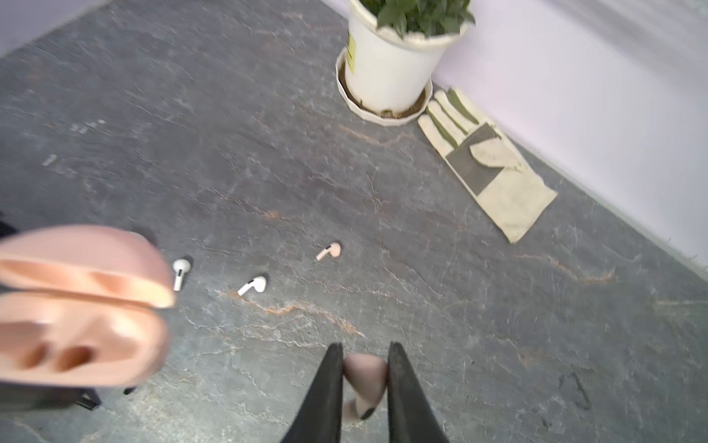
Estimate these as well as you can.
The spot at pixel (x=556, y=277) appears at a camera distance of 38.8cm.
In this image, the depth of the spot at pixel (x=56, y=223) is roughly 31.2cm.
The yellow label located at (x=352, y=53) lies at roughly 36.5cm from the camera.
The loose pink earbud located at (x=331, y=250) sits 34.0cm from the camera.
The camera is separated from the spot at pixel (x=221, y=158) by 36.4cm.
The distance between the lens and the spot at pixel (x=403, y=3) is 25.5cm.
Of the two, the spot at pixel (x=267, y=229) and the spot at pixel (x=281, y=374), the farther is the spot at pixel (x=267, y=229).
